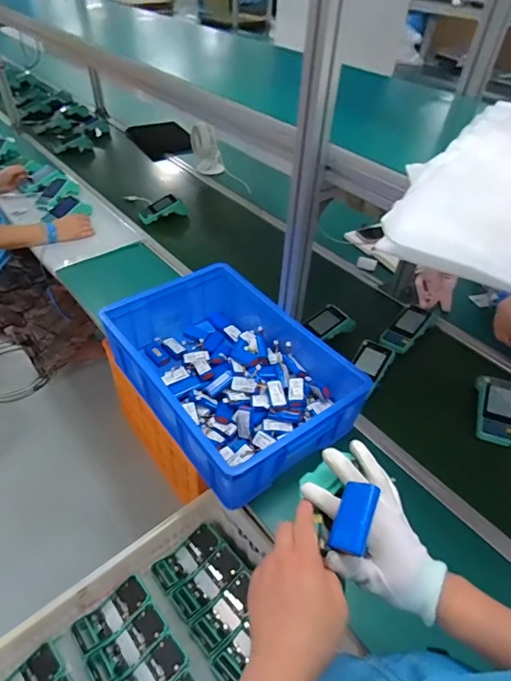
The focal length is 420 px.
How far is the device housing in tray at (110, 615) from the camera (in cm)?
92.0
